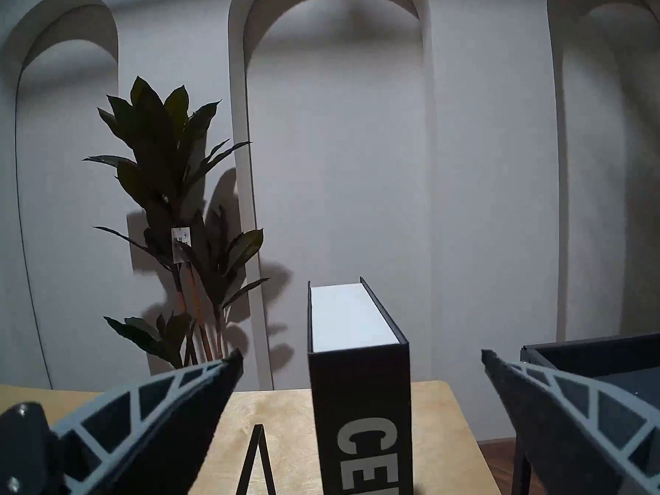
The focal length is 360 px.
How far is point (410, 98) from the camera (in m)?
1.54
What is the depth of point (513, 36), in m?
1.33
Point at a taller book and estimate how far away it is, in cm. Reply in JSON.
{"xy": [359, 356], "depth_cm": 15.9}
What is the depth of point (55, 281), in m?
1.62
